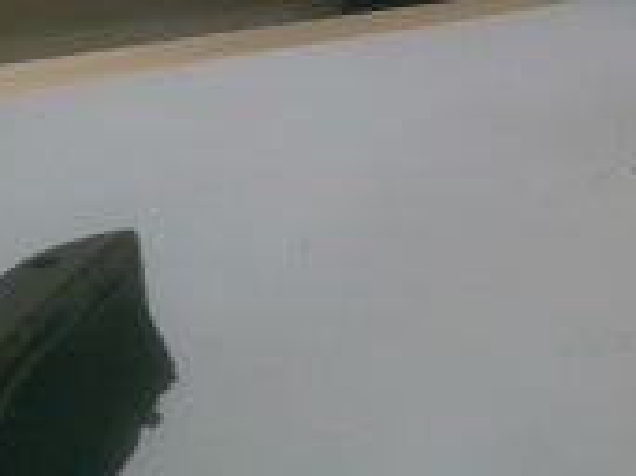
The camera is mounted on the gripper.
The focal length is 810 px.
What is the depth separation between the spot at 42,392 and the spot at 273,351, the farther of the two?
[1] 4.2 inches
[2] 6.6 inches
2
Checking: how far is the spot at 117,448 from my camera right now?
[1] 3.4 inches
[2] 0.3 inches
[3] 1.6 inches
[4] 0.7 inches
1
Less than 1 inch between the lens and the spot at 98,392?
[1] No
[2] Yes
1
